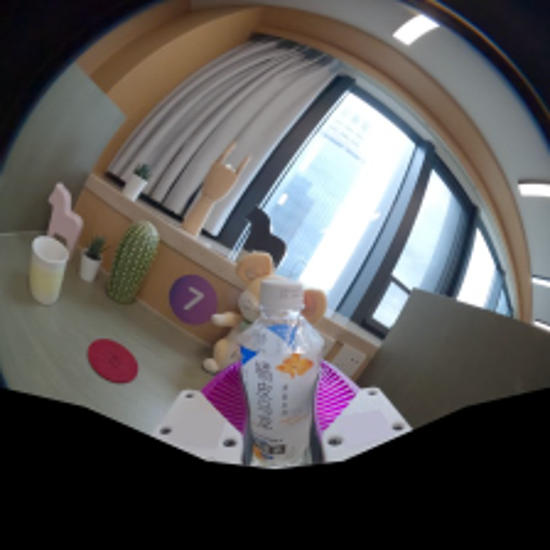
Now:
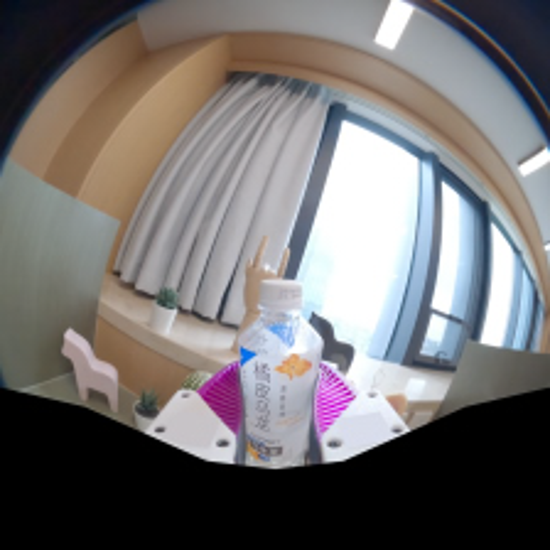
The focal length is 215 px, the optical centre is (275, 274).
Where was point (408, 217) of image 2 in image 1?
[388, 188]
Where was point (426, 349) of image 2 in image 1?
[379, 316]
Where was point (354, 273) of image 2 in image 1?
[320, 219]
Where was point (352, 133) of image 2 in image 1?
[353, 103]
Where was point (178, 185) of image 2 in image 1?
[180, 106]
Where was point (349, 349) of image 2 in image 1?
[280, 245]
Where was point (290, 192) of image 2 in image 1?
[274, 129]
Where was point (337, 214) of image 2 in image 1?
[317, 164]
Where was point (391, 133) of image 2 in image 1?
[393, 115]
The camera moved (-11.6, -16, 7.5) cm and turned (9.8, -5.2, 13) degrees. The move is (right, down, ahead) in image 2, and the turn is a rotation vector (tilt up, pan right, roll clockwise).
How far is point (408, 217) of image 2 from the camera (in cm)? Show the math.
In image 1: (388, 188)
Lens distortion: too large to triangulate
Depth by eye ≈ 113.3 cm
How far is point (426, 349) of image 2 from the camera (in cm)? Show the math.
In image 1: (379, 316)
Lens distortion: too large to triangulate
Depth by eye ≈ 96.7 cm
